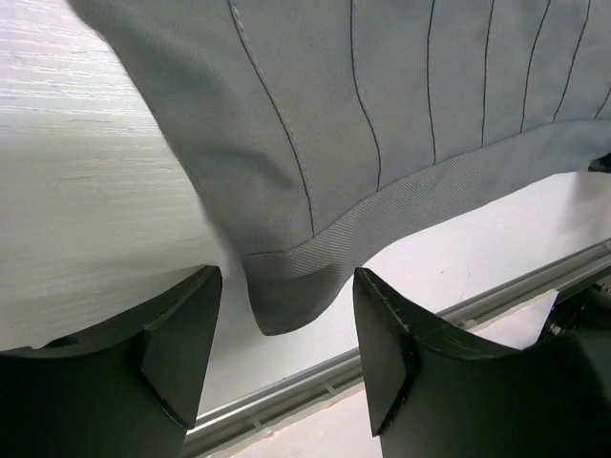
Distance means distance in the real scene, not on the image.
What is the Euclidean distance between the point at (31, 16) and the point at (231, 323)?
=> 12.3 centimeters.
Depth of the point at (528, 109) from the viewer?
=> 21.1 centimeters.
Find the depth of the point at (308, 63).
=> 12.8 centimeters.
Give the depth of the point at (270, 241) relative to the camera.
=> 14.1 centimeters.
